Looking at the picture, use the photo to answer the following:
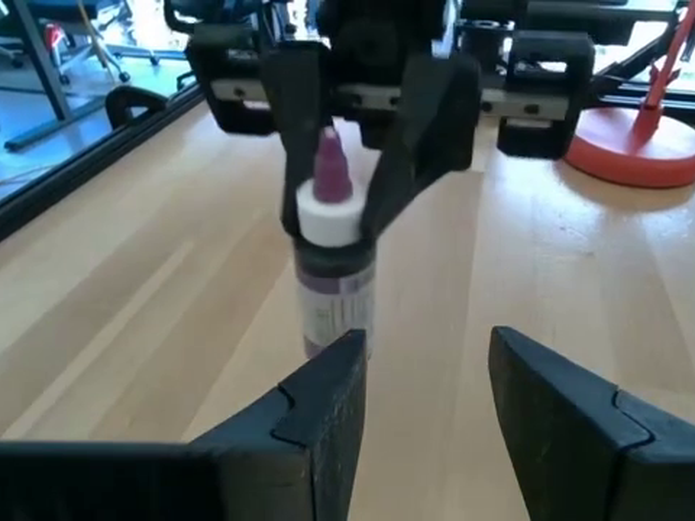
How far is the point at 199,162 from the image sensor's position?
1.673 ft

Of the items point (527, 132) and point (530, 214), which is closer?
point (527, 132)

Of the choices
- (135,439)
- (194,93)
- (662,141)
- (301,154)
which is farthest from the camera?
(194,93)

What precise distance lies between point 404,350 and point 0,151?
2.949 meters

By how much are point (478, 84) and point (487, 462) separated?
0.182 metres

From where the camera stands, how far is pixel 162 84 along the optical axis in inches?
126.20

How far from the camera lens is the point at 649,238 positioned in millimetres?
383

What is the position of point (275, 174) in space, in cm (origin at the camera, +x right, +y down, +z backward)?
(-7.3, -8.8, -48.6)

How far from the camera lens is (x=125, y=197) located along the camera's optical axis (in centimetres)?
45.4

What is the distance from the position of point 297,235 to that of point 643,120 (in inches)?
18.89

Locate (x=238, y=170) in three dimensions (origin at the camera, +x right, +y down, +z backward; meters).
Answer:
(-0.113, -0.094, -0.493)

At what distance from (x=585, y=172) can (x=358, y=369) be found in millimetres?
474

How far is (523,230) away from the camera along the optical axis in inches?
15.58

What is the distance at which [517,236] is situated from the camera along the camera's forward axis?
39.0 centimetres

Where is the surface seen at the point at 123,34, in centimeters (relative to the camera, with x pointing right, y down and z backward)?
(-153.0, -155.4, -329.0)

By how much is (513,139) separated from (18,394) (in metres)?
0.308

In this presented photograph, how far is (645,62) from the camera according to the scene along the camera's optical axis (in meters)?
0.533

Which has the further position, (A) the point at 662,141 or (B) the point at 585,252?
(A) the point at 662,141

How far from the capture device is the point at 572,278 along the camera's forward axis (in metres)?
0.346

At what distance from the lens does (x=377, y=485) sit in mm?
228

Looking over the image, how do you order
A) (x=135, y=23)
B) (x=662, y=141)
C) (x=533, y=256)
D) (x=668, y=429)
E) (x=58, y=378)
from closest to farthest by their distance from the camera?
1. (x=668, y=429)
2. (x=58, y=378)
3. (x=533, y=256)
4. (x=662, y=141)
5. (x=135, y=23)

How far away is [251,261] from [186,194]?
0.434 ft
